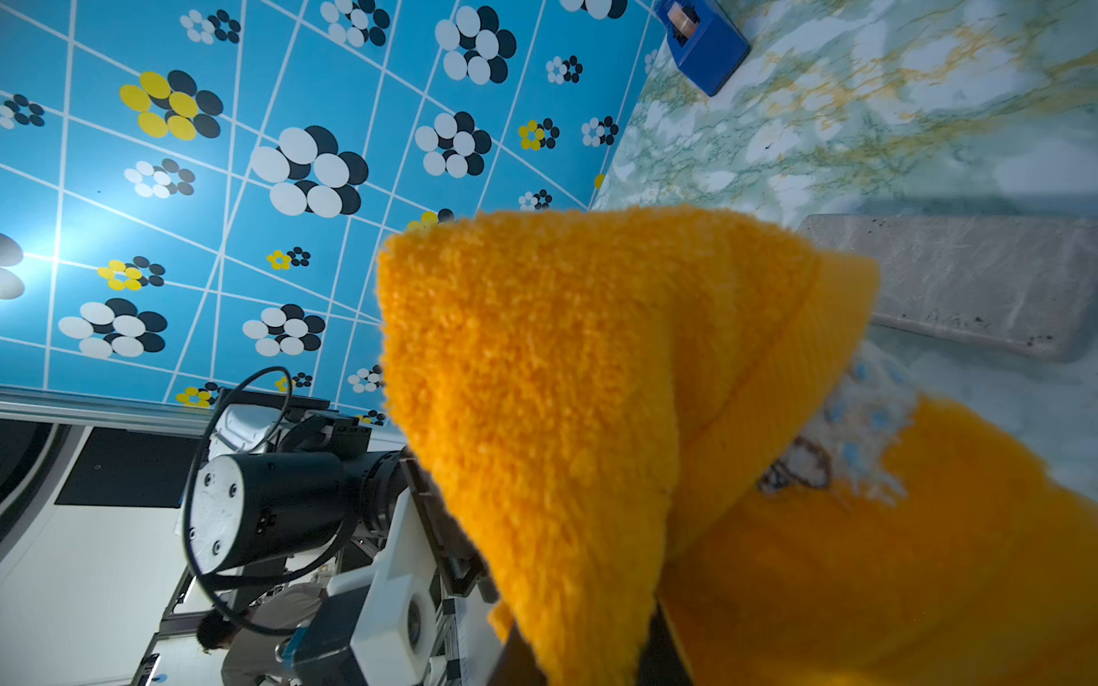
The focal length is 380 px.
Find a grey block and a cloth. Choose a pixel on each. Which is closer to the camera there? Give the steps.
Grey block: at (993, 282), depth ≈ 21.3 cm
Cloth: at (615, 358), depth ≈ 5.5 cm
Compare the depths: 5.5 < 21.3
Closer: cloth
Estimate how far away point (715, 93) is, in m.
0.48
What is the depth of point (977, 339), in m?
0.21
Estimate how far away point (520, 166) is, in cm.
69.8
